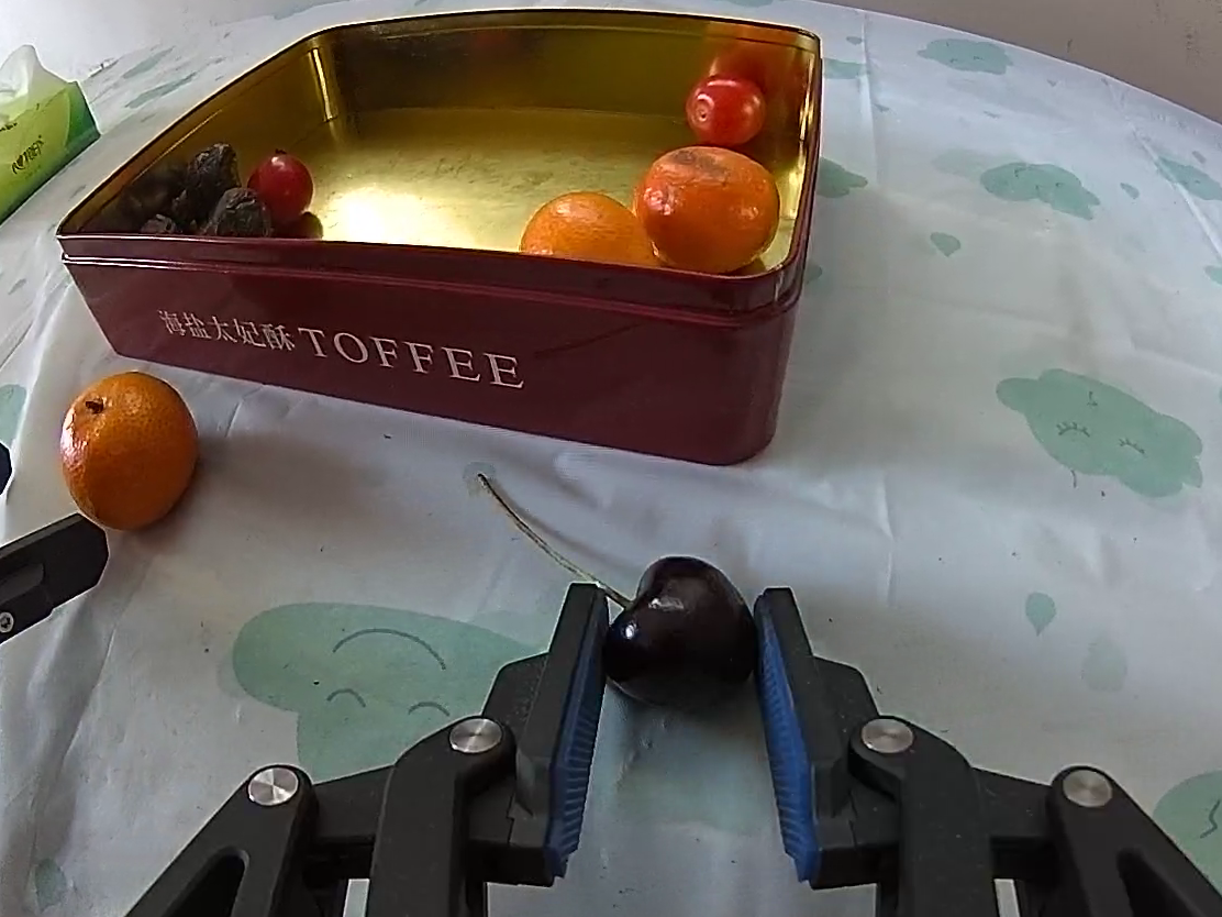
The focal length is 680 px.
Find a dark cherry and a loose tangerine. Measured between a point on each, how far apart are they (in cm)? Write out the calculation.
Dark cherry: pixel (680, 629), depth ≈ 10.8 cm
Loose tangerine: pixel (130, 448), depth ≈ 12.6 cm
Offset across the image ≈ 13.8 cm
Depth offset = 12.6 - 10.8 = 1.8 cm
Straight-line distance = √(offset across the image² + depth offset²) = √(13.8² + 1.8²) = 13.9 cm
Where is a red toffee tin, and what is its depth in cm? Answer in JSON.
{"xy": [463, 361], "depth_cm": 14.4}
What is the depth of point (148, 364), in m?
0.174
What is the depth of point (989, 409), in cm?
16.8
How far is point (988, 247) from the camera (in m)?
0.218
